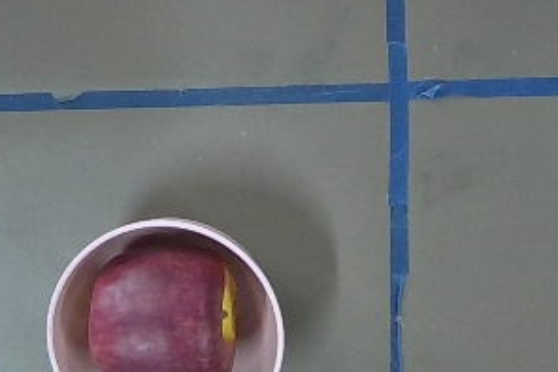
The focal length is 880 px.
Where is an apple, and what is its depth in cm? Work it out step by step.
Location: (161, 316)
Edge pixels: (89, 320), (232, 320)
Size in the image = 232 - 89 = 143 px
Actual size ≈ 7.2 cm
Depth = focal length × actual size / size in the image = 880 × 7.2 / 143 = 44.3 cm
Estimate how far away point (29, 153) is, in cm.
48.9
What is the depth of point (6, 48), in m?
0.482
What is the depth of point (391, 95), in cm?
47.1
